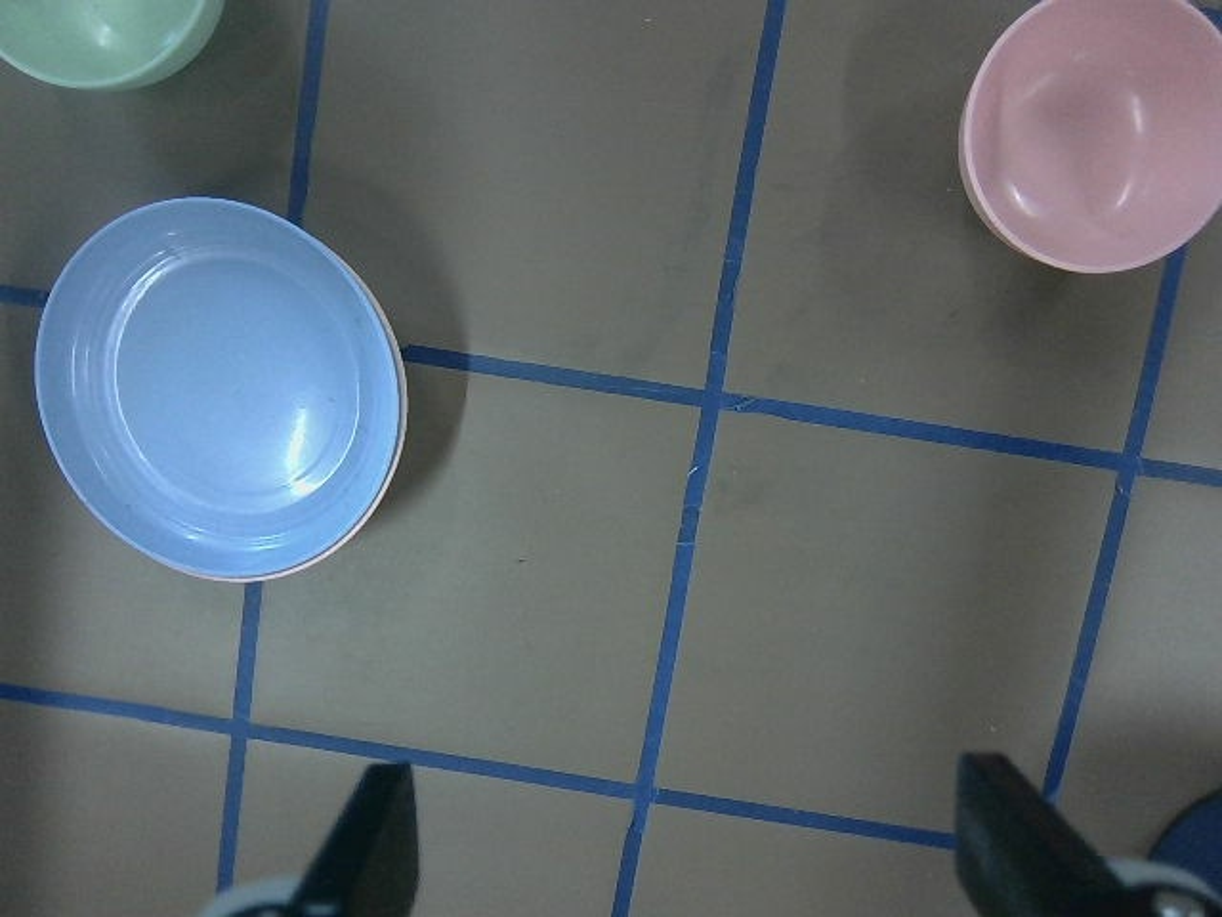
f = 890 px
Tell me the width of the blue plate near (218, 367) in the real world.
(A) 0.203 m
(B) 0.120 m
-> A
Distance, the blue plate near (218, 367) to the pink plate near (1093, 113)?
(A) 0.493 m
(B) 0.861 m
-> A
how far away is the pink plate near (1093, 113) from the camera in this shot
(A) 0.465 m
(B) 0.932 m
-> A
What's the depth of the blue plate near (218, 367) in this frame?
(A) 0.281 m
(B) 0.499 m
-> B
